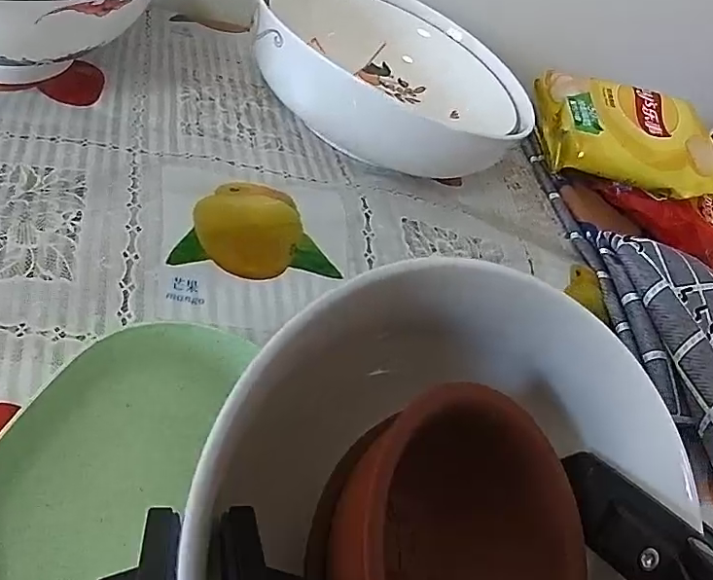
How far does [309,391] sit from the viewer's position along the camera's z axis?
0.11m

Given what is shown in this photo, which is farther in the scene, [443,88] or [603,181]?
[603,181]

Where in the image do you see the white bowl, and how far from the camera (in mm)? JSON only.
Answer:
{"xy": [412, 331], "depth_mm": 132}

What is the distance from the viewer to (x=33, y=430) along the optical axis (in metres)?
0.15

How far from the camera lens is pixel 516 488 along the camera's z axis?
0.13 m

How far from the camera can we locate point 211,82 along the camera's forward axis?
0.36 meters

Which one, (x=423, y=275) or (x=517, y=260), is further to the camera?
(x=517, y=260)

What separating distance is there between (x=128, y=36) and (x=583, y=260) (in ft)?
1.18

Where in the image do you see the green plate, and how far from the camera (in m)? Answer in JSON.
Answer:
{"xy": [62, 525], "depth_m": 0.155}

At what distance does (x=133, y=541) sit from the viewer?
166 millimetres

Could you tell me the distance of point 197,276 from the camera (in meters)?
0.26

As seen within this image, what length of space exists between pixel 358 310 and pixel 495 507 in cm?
5.5

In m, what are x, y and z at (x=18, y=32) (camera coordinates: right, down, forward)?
(-0.147, -0.128, 0.230)

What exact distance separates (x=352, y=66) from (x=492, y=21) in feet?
0.55

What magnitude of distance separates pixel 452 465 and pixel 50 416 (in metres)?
0.12

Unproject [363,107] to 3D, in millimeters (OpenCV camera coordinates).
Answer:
(7, -95, 305)

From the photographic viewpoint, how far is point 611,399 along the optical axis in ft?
0.46

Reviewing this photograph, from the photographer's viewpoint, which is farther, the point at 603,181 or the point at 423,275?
the point at 603,181

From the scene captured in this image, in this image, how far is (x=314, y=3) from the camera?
402mm
